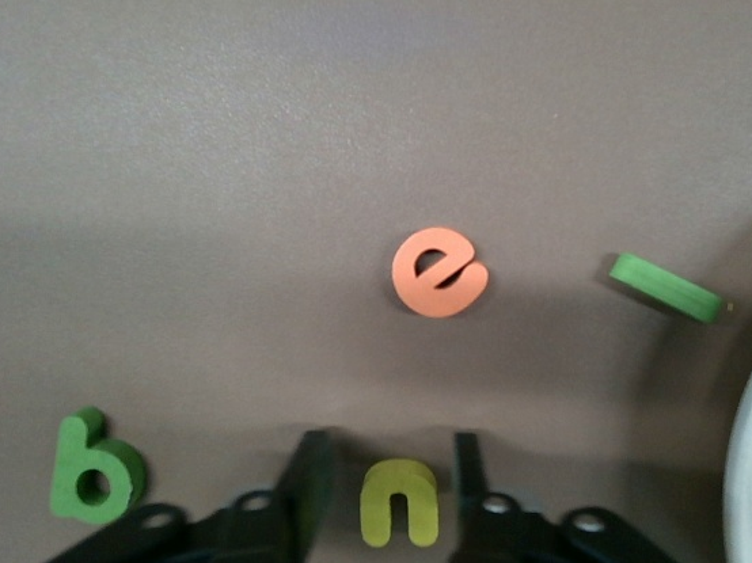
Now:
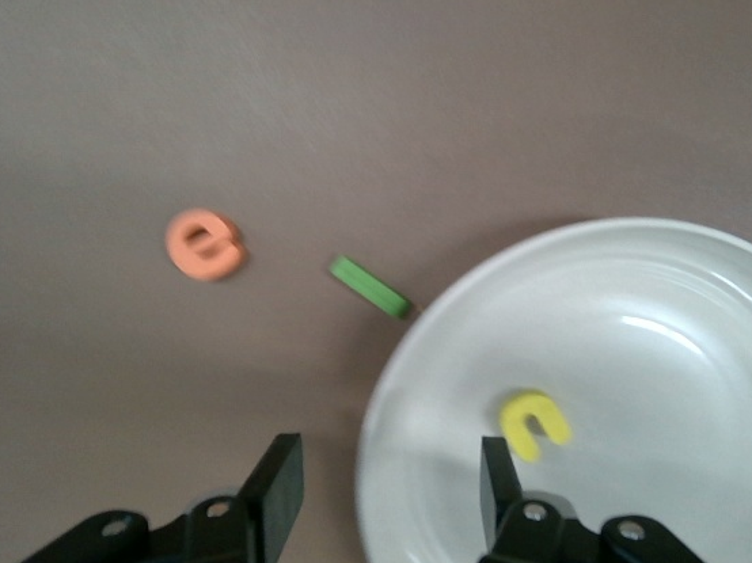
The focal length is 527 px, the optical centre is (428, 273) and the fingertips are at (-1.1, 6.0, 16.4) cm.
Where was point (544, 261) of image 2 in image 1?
out of view
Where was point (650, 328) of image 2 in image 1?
out of view
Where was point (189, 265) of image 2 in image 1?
[425, 300]
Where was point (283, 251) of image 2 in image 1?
[537, 261]
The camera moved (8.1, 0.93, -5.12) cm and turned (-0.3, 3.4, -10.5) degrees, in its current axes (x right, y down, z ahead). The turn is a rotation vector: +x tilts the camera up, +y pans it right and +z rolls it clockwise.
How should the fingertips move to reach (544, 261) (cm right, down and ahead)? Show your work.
In image 1: out of view, so can't triangulate
Depth by eye ≈ 19.6 cm
Right of the camera = (x - centre x) · depth / focal length = (544 - 428) · 19.6 / 527 = 4.3 cm
Down from the camera = (y - centre y) · depth / focal length = (261 - 273) · 19.6 / 527 = -0.4 cm
Offset = (right, down, depth) - fingertips = (4.3, -0.4, 19.6) - (-1.1, 6.0, 16.4) = (5.4, -6.4, 3.2) cm
If I closed now, would that point be between the fingertips? no
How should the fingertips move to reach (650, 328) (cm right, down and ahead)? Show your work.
In image 1: out of view, so can't triangulate
Depth by eye ≈ 20.8 cm
Right of the camera = (x - centre x) · depth / focal length = (650 - 428) · 20.8 / 527 = 8.8 cm
Down from the camera = (y - centre y) · depth / focal length = (328 - 273) · 20.8 / 527 = 2.2 cm
Offset = (right, down, depth) - fingertips = (8.8, 2.2, 20.8) - (-1.1, 6.0, 16.4) = (9.9, -3.8, 4.4) cm
If I closed now, would that point be between the fingertips? no
